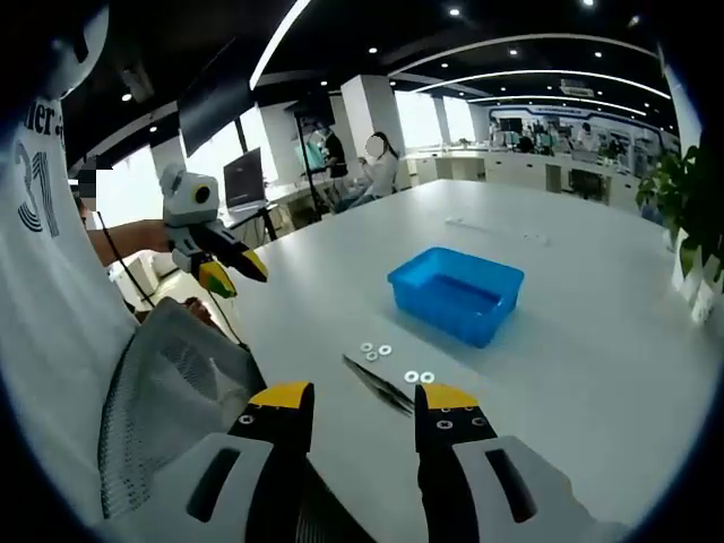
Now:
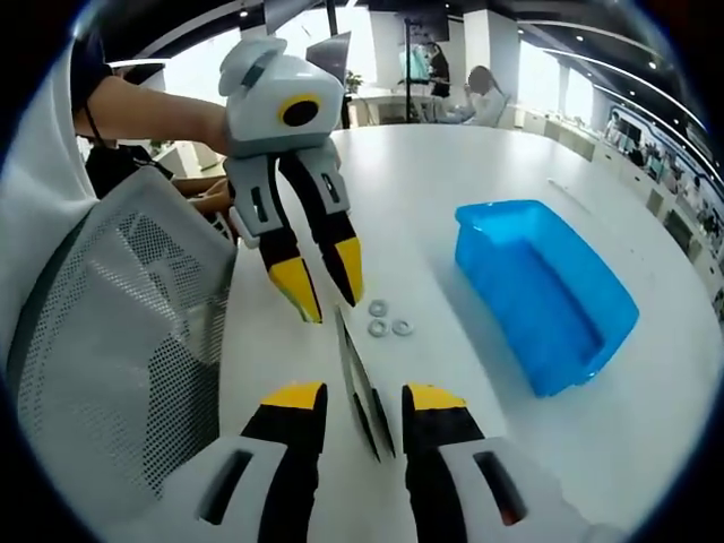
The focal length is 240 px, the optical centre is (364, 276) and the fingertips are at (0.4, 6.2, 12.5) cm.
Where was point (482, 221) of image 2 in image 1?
[406, 276]
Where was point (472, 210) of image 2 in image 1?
[398, 272]
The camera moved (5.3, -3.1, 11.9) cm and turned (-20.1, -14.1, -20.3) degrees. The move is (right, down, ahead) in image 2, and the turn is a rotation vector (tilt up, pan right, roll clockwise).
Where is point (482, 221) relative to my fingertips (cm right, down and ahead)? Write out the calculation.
Same point in image 1: (406, 276)
Lens distortion: small
Corrected for the turn = (406, 276) rotated by (20.1, 14.1, 20.3) degrees = (488, 215)
Disparity in x = 488 - 482 = 6 px, too small to triangulate
Depth ≈ 19.7 cm
Right of the camera ≈ 10.8 cm
Down from the camera ≈ -5.1 cm
From the fingertips = (right, down, depth) - fingertips = (10.8, -5.1, 19.7) - (0.4, 6.2, 12.5) = (10.4, -11.3, 7.2) cm
Between the fingers? no
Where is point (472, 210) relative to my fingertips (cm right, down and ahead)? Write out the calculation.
Same point in image 1: (398, 272)
Lens distortion: small
Corrected for the turn = (398, 272) rotated by (20.1, 14.1, 20.3) degrees = (481, 207)
Disparity in x = 481 - 472 = 9 px, too small to triangulate
Depth ≈ 18.8 cm
Right of the camera ≈ 9.4 cm
Down from the camera ≈ -5.7 cm
From the fingertips = (right, down, depth) - fingertips = (9.4, -5.7, 18.8) - (0.4, 6.2, 12.5) = (9.0, -11.9, 6.3) cm
Between the fingers? no
